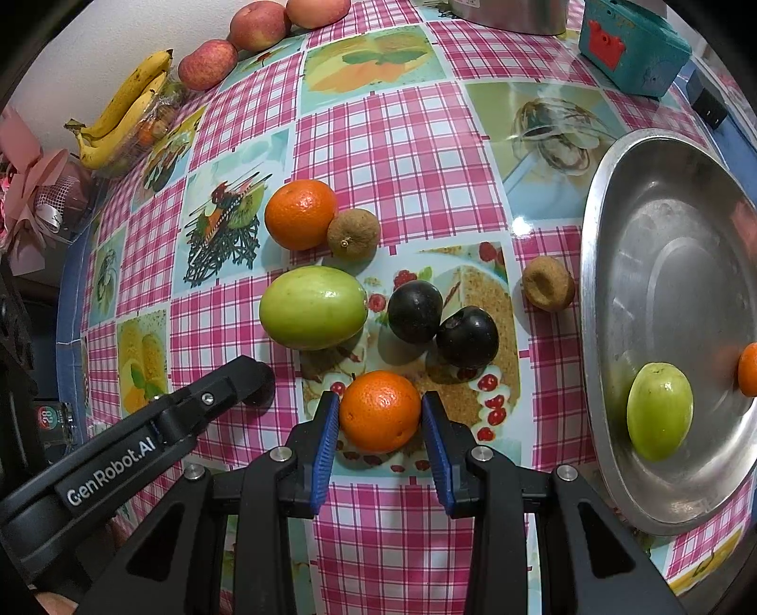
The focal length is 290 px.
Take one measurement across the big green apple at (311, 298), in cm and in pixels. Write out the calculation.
Real size ≈ 3.9 cm
Edges: (310, 265), (315, 351)
Size in pixels = √((315 − 310)² + (351 − 265)²) = 86 px
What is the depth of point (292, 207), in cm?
12.9
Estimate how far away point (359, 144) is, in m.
0.16
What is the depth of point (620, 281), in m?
0.11
